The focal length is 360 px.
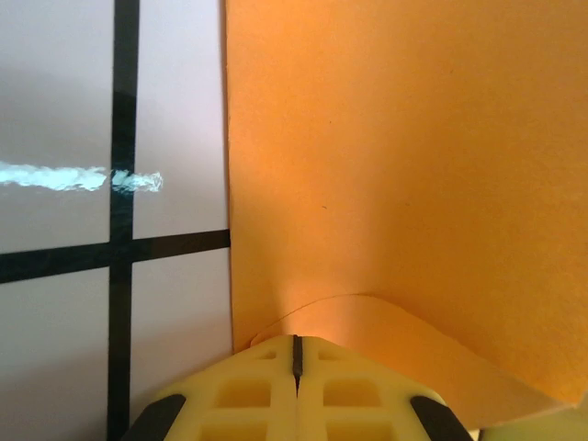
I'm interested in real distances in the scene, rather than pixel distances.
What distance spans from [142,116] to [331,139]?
0.132 ft

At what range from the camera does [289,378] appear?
70 millimetres

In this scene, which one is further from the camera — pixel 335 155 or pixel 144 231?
pixel 335 155

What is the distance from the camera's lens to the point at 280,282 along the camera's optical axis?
0.288 feet

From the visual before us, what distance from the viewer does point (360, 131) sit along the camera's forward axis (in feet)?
0.27

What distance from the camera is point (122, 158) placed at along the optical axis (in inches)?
2.23

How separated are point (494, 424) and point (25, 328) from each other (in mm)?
91

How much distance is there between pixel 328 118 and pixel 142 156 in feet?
0.13

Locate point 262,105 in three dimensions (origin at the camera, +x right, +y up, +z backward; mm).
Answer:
(-6, 24, -75)

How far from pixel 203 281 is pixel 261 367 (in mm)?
21

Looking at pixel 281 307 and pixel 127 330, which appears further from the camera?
pixel 281 307

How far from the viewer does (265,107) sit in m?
0.08

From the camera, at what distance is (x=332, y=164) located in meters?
0.08

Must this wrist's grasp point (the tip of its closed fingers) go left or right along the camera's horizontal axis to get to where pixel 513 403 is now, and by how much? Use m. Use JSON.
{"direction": "right", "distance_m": 0.046}

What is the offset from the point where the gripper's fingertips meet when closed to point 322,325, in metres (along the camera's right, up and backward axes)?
(0.006, 0.008, 0.000)

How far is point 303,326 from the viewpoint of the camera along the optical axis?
9.3 cm

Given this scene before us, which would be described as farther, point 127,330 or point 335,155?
point 335,155

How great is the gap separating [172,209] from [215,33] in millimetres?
34

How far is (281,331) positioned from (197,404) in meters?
0.03

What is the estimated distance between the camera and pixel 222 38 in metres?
0.07

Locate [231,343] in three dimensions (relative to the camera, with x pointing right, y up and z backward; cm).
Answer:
(-1.4, -2.8, -8.4)

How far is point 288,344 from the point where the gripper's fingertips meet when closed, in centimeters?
1.1

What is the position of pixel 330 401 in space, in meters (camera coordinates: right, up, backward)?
(0.008, -0.035, -0.072)

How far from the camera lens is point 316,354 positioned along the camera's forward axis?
0.08m
